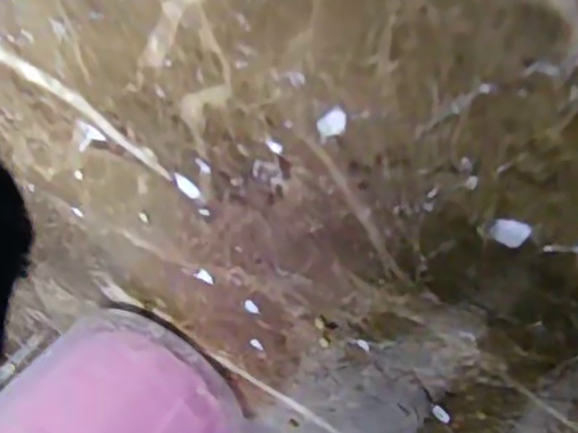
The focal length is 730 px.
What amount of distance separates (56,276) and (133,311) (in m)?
0.032

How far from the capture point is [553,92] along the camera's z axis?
87mm

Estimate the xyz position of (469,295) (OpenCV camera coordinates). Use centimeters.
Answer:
(3.0, 1.3, 11.7)

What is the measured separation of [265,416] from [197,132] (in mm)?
96

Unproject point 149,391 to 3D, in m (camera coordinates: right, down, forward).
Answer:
(-0.035, 0.044, 0.181)

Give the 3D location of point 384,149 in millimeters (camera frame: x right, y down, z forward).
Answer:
(14, -9, 108)

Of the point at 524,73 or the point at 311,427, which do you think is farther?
the point at 311,427

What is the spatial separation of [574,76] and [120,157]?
0.094 meters

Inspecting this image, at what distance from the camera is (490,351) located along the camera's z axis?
0.404ft

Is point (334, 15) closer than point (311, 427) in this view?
Yes

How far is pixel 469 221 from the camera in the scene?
107 mm

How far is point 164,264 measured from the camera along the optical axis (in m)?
0.171

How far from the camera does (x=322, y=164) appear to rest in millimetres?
117

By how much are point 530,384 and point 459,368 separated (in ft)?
0.046

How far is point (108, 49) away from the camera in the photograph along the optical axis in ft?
0.427

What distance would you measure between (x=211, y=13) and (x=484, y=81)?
4.2 centimetres

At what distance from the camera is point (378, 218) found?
0.118 m

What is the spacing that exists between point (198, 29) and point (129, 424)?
0.101m

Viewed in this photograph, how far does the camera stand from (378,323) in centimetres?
13.7

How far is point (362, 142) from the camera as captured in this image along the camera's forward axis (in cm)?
11.0
